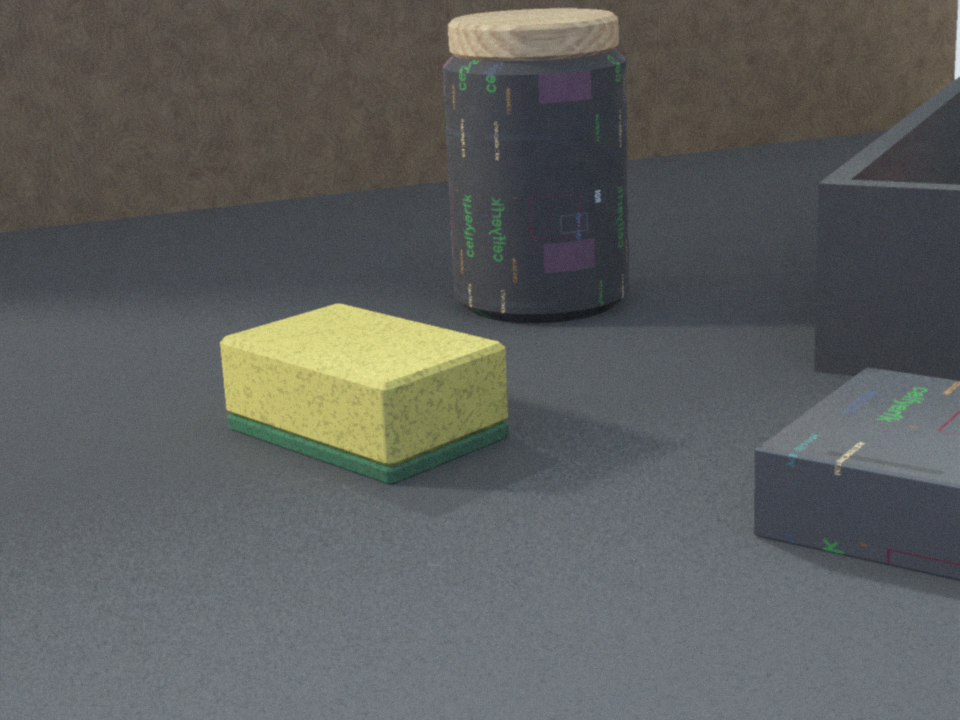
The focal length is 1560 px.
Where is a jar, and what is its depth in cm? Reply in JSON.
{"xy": [537, 164], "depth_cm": 66.7}
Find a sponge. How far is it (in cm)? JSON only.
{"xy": [366, 390], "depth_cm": 51.5}
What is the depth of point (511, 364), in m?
0.639
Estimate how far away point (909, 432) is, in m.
0.467
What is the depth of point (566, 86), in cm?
65.8
